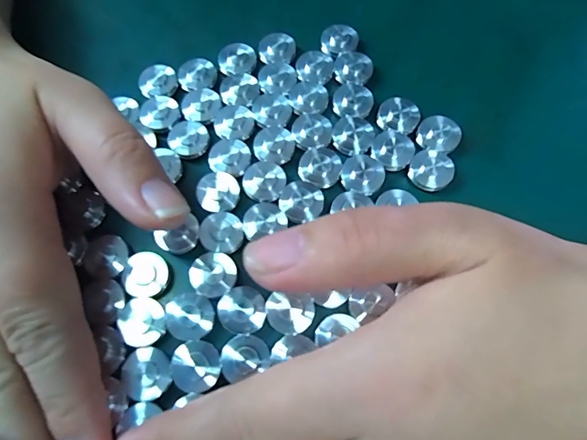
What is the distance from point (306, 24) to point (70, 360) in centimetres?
15.3

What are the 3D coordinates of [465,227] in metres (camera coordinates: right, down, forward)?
(0.041, 0.002, 0.099)

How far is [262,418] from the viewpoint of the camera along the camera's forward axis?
0.09 m

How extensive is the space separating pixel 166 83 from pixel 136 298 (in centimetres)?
8.6

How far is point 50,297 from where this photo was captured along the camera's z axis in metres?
0.10

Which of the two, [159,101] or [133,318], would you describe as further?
[159,101]

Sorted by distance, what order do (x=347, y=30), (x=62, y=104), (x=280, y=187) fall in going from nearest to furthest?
(x=62, y=104)
(x=280, y=187)
(x=347, y=30)

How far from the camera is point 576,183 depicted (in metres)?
0.15

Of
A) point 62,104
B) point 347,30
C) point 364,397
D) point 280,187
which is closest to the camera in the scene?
point 364,397

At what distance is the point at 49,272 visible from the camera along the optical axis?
10.0 cm

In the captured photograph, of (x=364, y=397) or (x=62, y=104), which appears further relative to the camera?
(x=62, y=104)

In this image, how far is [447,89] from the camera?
16.7cm

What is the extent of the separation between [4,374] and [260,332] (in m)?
0.07

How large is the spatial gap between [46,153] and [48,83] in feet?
0.07

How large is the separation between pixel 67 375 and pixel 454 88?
0.549ft

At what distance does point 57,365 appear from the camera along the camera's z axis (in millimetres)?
99

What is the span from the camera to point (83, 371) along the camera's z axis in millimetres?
103

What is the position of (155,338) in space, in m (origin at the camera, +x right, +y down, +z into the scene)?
(-0.044, 0.038, 0.126)

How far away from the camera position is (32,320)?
9.7 centimetres

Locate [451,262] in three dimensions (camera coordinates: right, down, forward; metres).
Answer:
(0.037, 0.010, 0.097)

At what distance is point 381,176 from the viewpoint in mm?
146

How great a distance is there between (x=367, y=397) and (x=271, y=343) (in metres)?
0.04

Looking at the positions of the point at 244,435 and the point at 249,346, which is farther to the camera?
the point at 249,346
